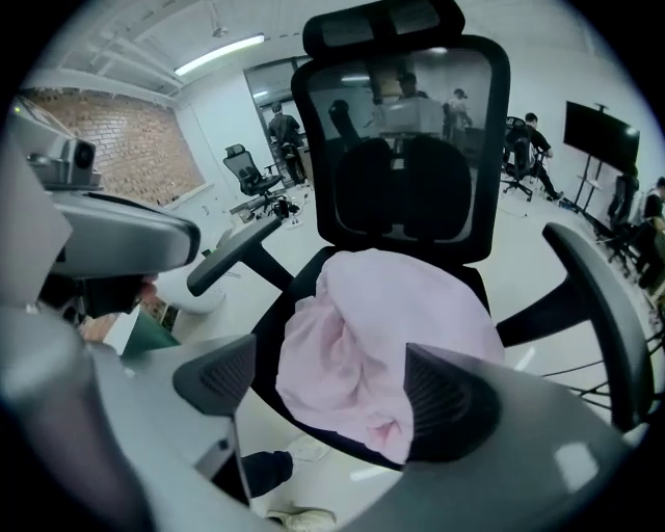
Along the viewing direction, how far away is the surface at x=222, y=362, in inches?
2

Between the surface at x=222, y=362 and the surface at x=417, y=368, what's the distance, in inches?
4

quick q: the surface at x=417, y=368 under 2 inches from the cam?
No.

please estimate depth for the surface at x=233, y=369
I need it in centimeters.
6

